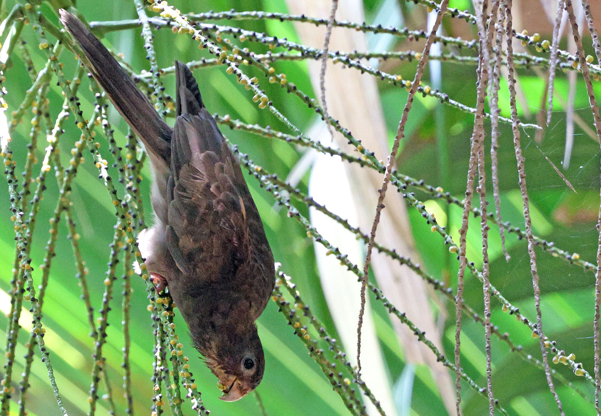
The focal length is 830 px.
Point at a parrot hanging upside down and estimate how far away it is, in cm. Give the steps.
Pixel: (195, 222)
Opposite edges: (66, 12), (255, 384)
Span in pixels = √((255 - 66)² + (384 - 12)²) = 417 px
True span ≈ 30.0 cm
Distance from the camera = focal length × true span / span in pixels = 830 × 30.0 / 417 = 59.7 cm
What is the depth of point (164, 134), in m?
0.602
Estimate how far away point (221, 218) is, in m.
0.597
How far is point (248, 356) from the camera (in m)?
0.619
